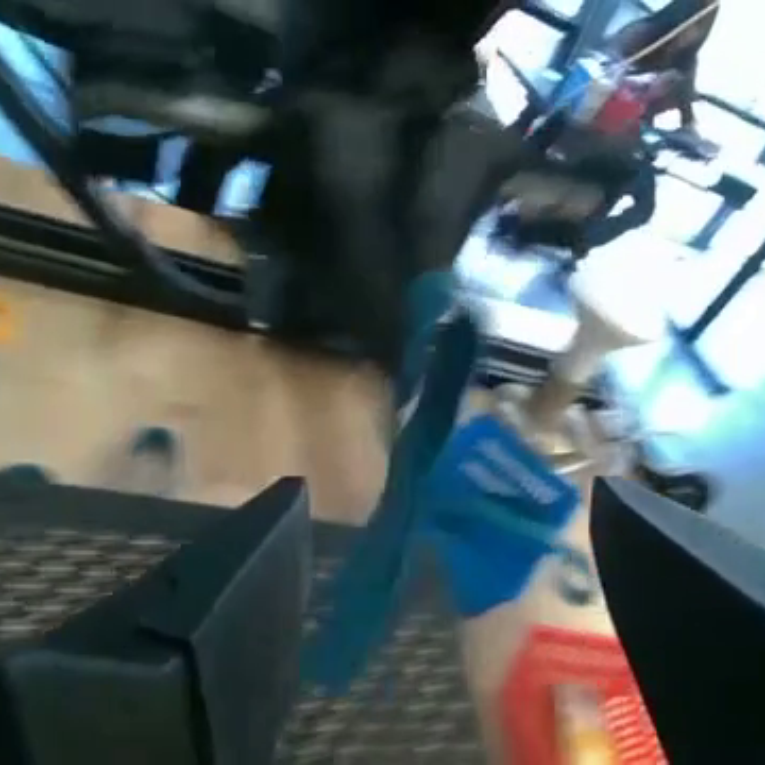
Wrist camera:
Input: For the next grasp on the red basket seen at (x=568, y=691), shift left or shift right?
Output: right
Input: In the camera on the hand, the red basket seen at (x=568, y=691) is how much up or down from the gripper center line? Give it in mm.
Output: down by 307
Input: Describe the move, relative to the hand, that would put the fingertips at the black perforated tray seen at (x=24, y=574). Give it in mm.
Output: left by 146, then down by 97, then forward by 111
